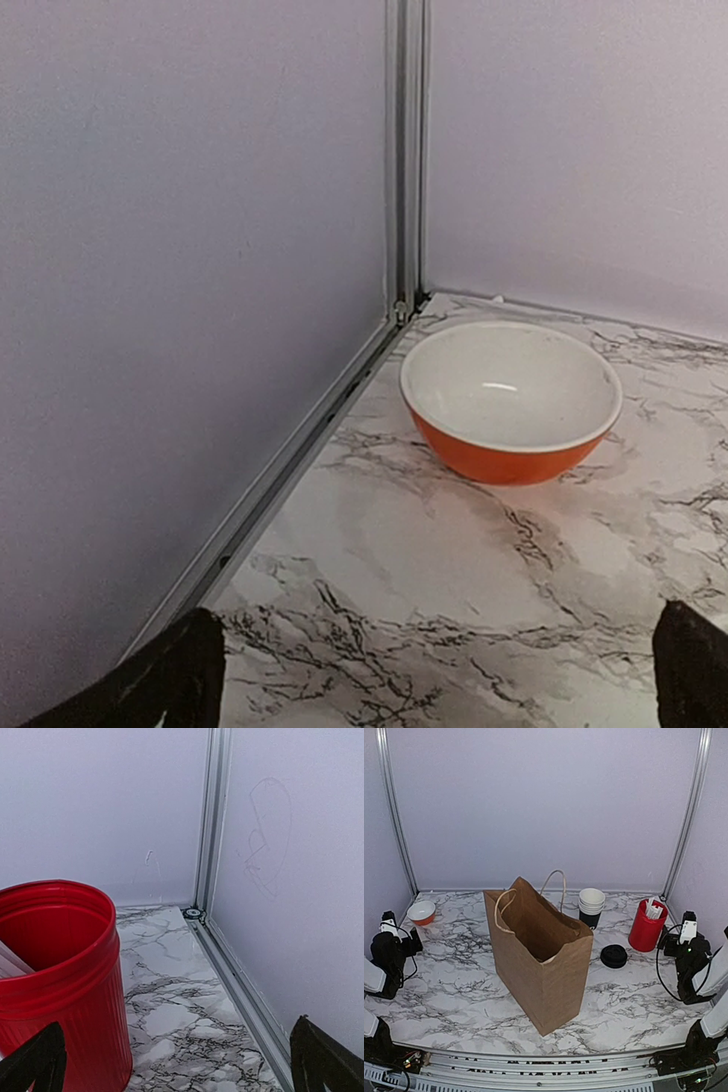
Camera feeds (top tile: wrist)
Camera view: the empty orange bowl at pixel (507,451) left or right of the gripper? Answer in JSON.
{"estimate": "right"}
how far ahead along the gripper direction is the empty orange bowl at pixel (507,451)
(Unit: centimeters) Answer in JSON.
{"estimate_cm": 12.5}
